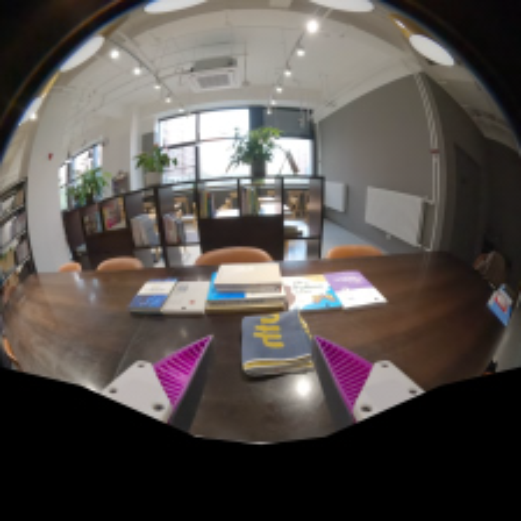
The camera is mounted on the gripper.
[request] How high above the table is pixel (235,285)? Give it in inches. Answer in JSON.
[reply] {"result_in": 3}
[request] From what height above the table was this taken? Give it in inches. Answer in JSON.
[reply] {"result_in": 16}
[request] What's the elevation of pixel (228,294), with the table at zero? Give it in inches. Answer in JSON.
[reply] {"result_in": 2}
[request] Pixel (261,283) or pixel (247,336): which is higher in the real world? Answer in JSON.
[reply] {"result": "pixel (261,283)"}
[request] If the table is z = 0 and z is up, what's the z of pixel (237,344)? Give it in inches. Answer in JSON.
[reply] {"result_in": 0}
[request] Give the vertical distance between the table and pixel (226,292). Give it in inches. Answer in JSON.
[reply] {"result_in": 2}
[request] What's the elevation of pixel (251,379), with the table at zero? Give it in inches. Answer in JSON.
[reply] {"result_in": 0}
